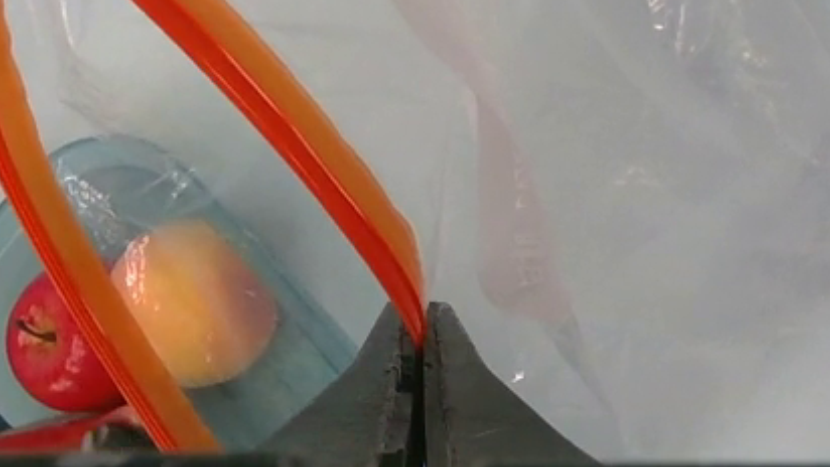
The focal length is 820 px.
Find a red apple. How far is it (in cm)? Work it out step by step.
Pixel: (53, 363)
Edge pixels: (18, 302), (84, 411)
Span in the image = √((84 − 18)² + (411 − 302)²) = 127 px
Physical span ≈ 6.5 cm
Depth = focal length × physical span ÷ span in the image = 820 × 6.5 ÷ 127 = 42.0 cm
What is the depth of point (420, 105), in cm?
41.2
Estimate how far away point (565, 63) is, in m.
0.376
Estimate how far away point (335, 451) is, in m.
0.083
